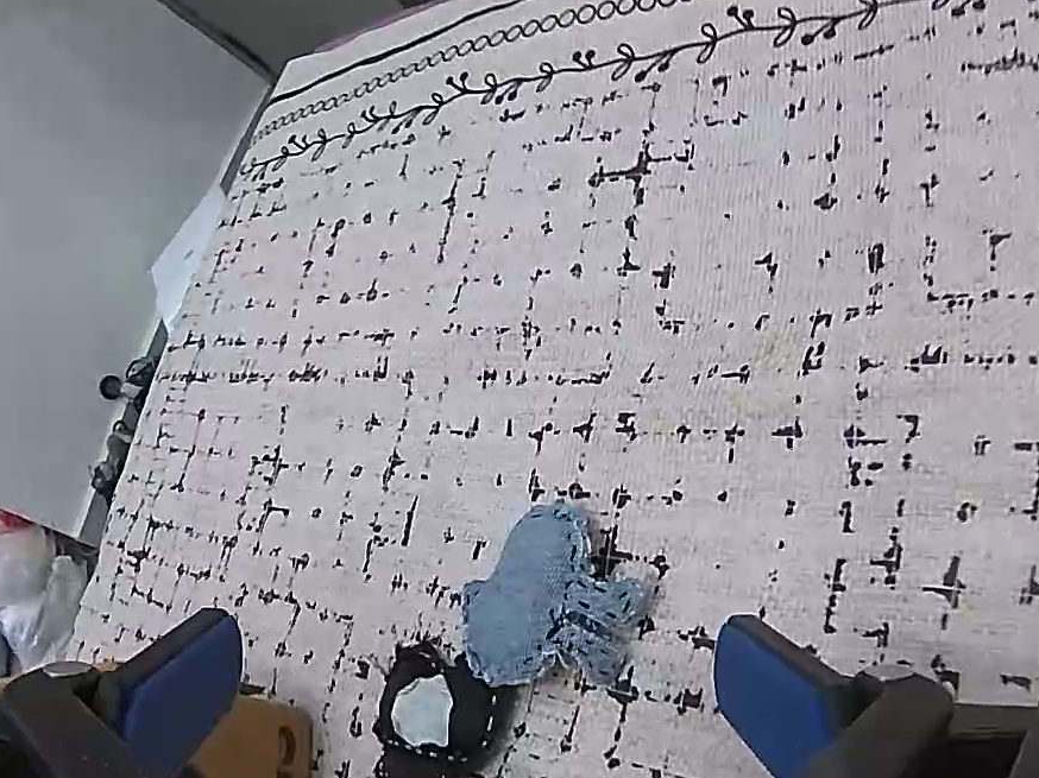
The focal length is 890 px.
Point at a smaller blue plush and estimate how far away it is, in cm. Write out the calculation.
Location: (543, 611)
Edges: (555, 504), (555, 661)
Size in pixels = 661 - 504 = 157 px
Physical size ≈ 5.2 cm
Depth = focal length · physical size / size in pixels = 890 · 5.2 / 157 = 29.5 cm
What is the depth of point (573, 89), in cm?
37.0
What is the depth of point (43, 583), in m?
1.330
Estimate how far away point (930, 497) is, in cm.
21.5
